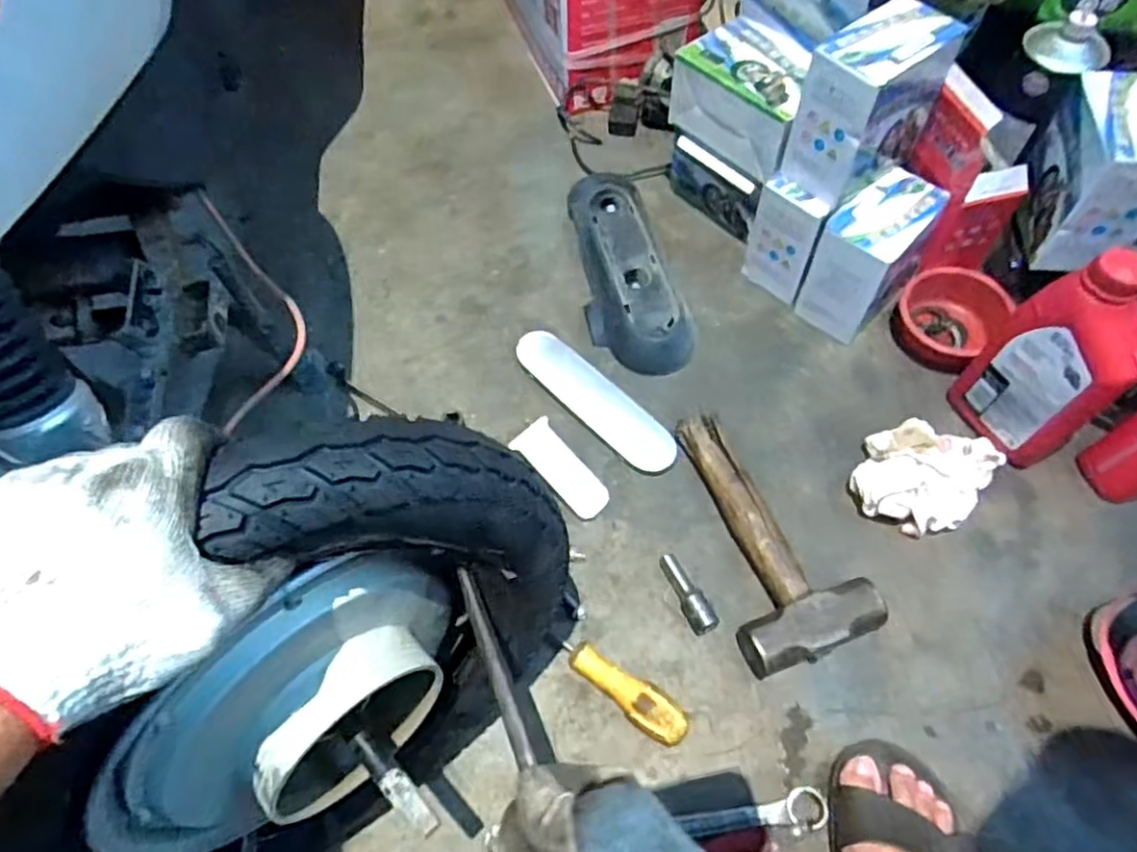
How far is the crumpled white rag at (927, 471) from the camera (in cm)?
70.6
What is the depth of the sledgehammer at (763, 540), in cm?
67.9
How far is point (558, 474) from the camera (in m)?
0.708
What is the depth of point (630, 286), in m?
0.825
